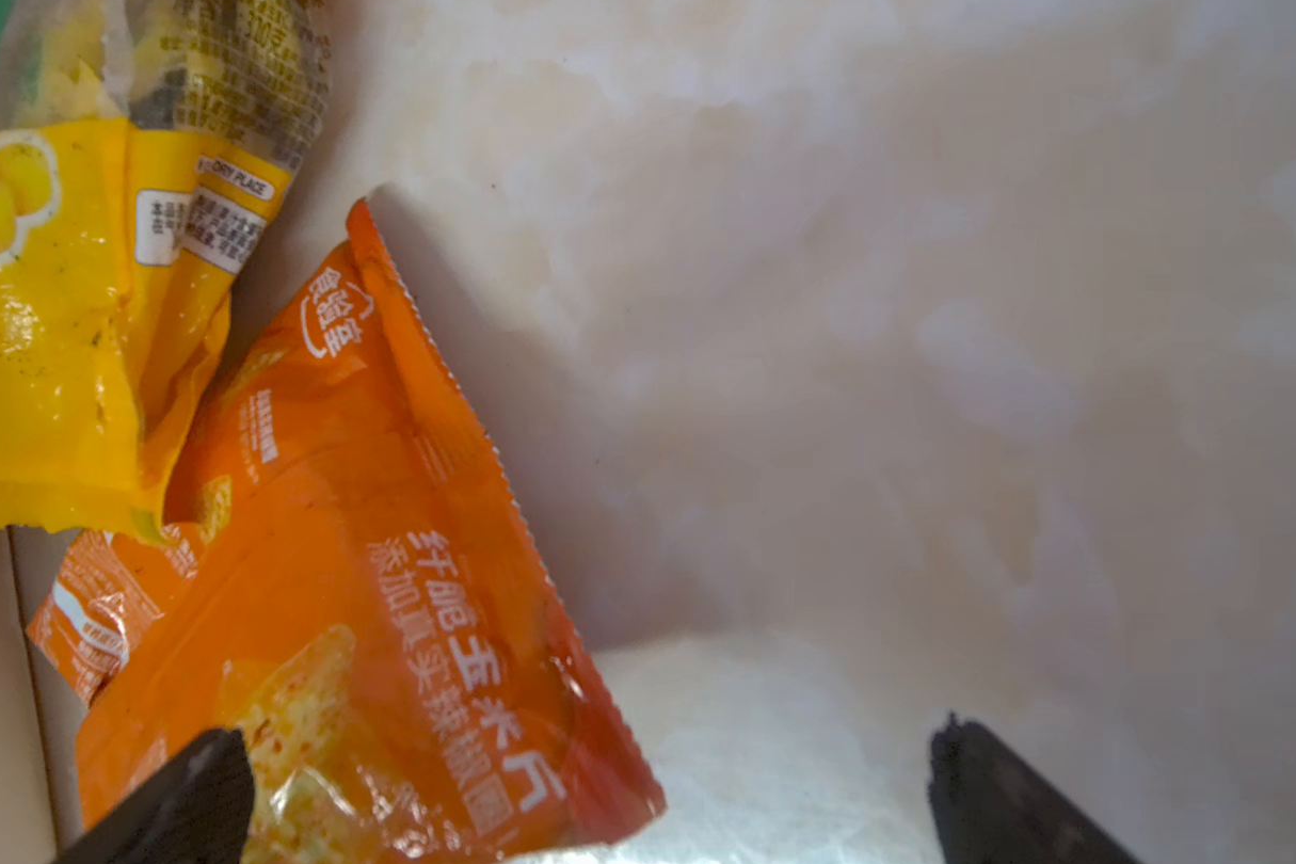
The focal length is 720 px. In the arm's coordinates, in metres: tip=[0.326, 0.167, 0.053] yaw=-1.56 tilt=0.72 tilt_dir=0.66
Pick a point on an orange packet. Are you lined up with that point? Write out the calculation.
Orange packet: at (346, 617)
Where the gripper would land if lowered straight down: (636, 714)
Error right in the image ≈ -0.042 m
Error up in the image ≈ 0.013 m
Image right, in the arm's axes = (cos(yaw), sin(yaw)) = (cos(-1.56), sin(-1.56)) = (0.011, -1.000)
Image up, in the arm's axes = (-sin(yaw), cos(yaw)) = (1.000, 0.011)
Move = error right · image right + error up · image up = -0.042 · (0.011, -1.000) + 0.013 · (1.000, 0.011) = (0.013, 0.042) m
Goal = tip + move = (0.326, 0.167) + (0.013, 0.042) = (0.339, 0.209) m
Length of the move = √(0.013² + 0.042²) = 0.044 m
Lined up (within 0.02 m)? 0.044 ≥ 0.02, so no
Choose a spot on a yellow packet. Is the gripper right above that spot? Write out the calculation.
Yellow packet: at (89, 66)
Where the gripper would land if lowered straight down: (636, 714)
Error right in the image ≈ -0.099 m
Error up in the image ≈ 0.107 m
Image right, in the arm's axes = (cos(yaw), sin(yaw)) = (cos(-1.56), sin(-1.56)) = (0.011, -1.000)
Image up, in the arm's axes = (-sin(yaw), cos(yaw)) = (1.000, 0.011)
Move = error right · image right + error up · image up = -0.099 · (0.011, -1.000) + 0.107 · (1.000, 0.011) = (0.106, 0.100) m
Goal = tip + move = (0.326, 0.167) + (0.106, 0.100) = (0.432, 0.267) m
Length of the move = √(0.106² + 0.100²) = 0.146 m
Lined up (within 0.02 m)? 0.146 ≥ 0.02, so no
